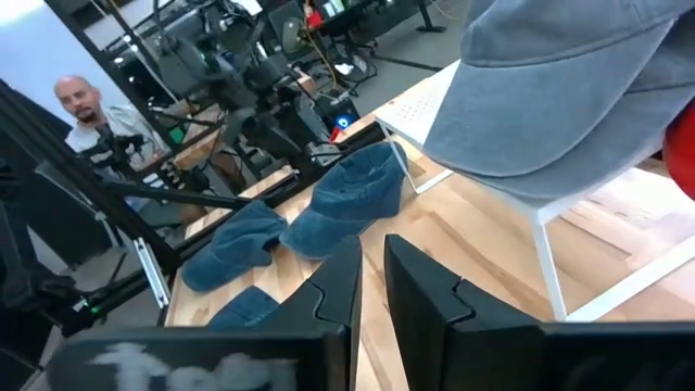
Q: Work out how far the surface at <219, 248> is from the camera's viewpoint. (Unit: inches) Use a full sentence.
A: The camera sees the surface at <219, 248> at a depth of 26.1 inches.
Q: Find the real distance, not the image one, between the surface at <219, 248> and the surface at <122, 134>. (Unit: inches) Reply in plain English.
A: Straight-line distance, the surface at <219, 248> to the surface at <122, 134>: 68.6 inches.
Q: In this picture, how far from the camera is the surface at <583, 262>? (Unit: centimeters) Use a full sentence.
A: The surface at <583, 262> lies at roughly 35.5 centimeters from the camera.
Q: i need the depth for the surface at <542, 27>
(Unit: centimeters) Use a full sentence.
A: Seen from the camera, the surface at <542, 27> lies at a depth of 21.3 centimeters.
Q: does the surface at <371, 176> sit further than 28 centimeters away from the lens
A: yes
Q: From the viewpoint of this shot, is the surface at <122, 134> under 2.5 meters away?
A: yes
